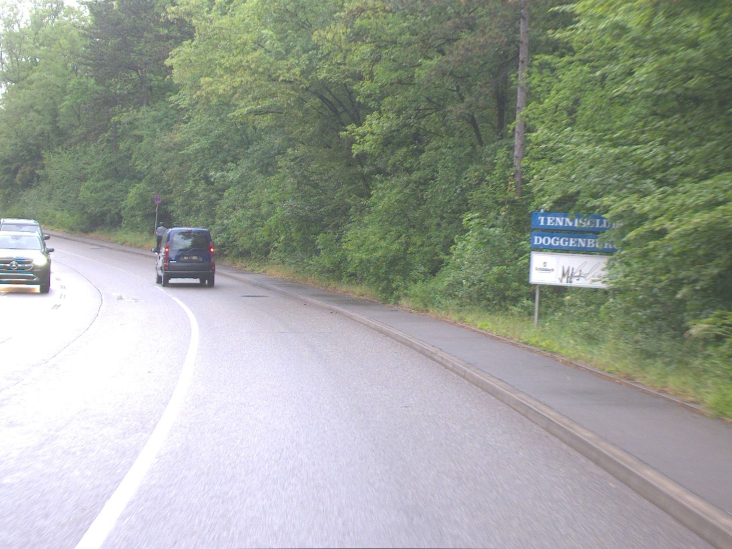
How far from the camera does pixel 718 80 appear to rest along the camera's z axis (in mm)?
20177

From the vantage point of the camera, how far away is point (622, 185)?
19.8 meters

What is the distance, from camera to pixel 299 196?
52002mm

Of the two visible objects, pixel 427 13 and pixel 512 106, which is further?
pixel 512 106

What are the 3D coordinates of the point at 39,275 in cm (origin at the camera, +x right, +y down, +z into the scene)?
(-888, 3, 4259)

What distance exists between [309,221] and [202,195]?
23.6m

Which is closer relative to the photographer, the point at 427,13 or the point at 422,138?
the point at 427,13

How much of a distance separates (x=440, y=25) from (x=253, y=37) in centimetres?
981

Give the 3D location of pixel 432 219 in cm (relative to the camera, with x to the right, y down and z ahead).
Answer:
(159, -130, 3744)

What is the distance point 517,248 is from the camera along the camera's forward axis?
96.6ft

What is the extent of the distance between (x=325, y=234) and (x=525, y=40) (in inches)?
745

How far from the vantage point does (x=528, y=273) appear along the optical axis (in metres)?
28.6

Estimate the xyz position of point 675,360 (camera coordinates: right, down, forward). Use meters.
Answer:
(3.60, 0.99, 18.23)

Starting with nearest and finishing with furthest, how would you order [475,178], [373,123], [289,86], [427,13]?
[427,13], [475,178], [373,123], [289,86]

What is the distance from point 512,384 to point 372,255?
2041cm

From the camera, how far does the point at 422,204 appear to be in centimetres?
3653

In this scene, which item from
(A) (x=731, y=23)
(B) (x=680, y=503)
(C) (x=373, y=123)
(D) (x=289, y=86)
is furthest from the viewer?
(D) (x=289, y=86)

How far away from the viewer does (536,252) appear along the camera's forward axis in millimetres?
30137

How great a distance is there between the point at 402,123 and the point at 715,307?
19500mm

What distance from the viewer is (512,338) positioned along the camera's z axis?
23931mm

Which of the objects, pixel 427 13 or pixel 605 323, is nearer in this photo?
pixel 605 323

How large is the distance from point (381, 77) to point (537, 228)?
10791 mm

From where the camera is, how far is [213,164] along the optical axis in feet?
230
